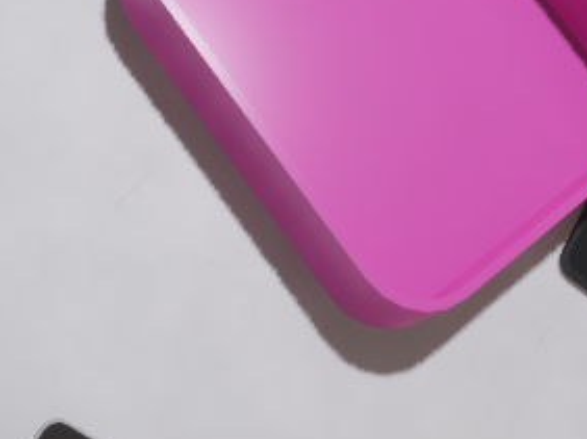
Which one is less deep in the scene, point x=142, y=1 or point x=575, y=148?
Answer: point x=142, y=1
Camera-to-point x=367, y=211 range?
Answer: about 0.597 m
Calculate the distance from the tray seen at x=396, y=44 to point x=367, y=211.
Answer: about 0.103 m
Depth to the tray seen at x=396, y=44, please.
Answer: about 0.630 m
